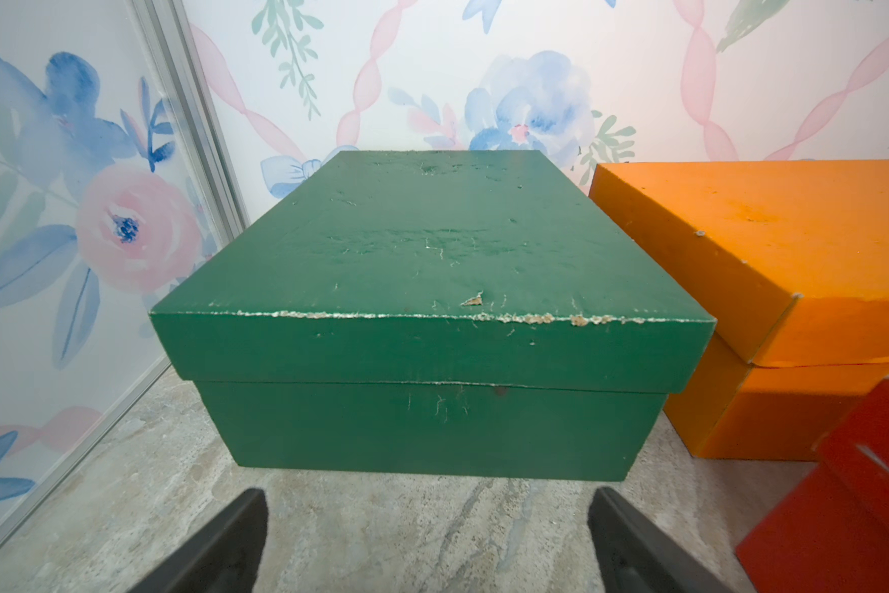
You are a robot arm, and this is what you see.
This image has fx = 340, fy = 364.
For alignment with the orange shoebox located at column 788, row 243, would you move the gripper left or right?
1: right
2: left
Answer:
1
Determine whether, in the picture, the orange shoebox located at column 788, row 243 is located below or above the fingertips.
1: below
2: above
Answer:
2
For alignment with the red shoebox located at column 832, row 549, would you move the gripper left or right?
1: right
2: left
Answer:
1
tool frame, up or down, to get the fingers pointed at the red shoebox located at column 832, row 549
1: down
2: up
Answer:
1
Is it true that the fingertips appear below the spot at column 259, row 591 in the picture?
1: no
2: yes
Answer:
1
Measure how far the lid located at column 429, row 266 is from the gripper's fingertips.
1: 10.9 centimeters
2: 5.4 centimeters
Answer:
1
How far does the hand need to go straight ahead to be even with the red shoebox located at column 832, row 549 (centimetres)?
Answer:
1.5 centimeters
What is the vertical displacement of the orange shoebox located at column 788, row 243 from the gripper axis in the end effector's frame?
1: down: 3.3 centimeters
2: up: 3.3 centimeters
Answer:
2
